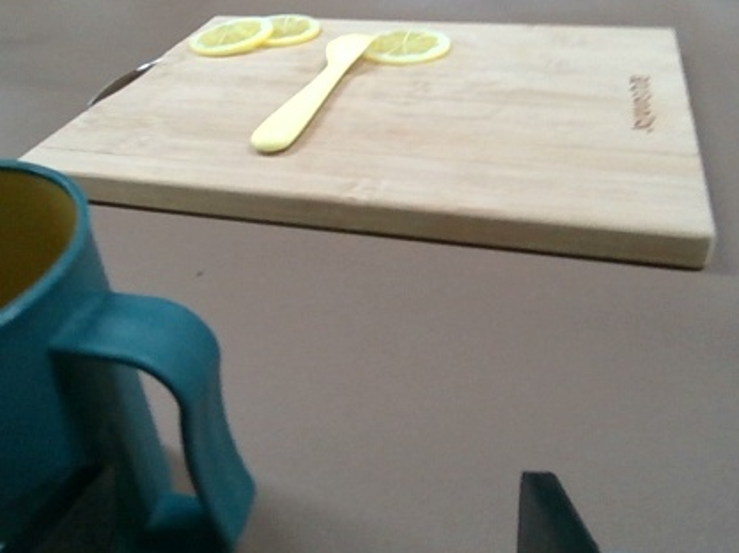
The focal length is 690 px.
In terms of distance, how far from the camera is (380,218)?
0.30m

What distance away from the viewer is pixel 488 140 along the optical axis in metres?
0.34

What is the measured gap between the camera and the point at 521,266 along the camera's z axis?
0.28 m

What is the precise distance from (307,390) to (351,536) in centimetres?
5.7

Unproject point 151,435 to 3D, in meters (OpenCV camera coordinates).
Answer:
(-0.056, 0.040, 0.176)

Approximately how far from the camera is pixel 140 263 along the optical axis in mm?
299

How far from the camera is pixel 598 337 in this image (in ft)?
0.81

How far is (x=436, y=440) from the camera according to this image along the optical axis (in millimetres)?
216

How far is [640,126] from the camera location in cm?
33.7

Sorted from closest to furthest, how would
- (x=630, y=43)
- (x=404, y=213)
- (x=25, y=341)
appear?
(x=25, y=341) < (x=404, y=213) < (x=630, y=43)

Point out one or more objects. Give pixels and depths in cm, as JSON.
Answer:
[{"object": "board", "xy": [498, 116], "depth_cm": 35.6}]

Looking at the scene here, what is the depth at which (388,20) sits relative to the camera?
49.5 cm

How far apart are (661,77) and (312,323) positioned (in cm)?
25.7

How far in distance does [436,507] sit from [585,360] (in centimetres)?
7.9

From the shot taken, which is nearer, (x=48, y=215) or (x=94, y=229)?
(x=48, y=215)

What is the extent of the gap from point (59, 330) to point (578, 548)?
0.10 meters

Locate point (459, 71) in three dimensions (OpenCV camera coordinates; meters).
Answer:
(0.054, -0.122, 0.404)

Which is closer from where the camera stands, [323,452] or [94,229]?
[323,452]
